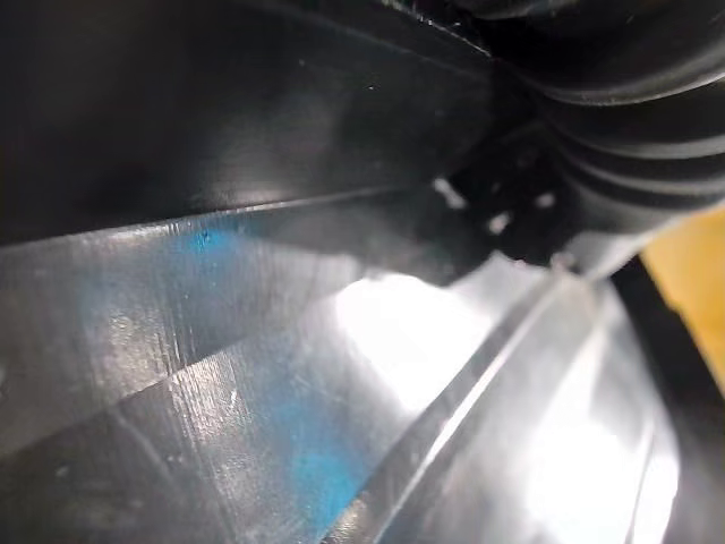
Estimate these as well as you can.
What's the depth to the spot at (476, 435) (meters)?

approx. 0.100m

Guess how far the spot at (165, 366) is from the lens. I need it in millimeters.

approx. 61mm

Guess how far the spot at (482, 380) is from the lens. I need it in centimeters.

approx. 11.2cm

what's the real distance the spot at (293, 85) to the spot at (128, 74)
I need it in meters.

approx. 0.022m

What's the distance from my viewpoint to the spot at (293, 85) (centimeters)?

approx. 5.5cm

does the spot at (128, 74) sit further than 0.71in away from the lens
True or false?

true

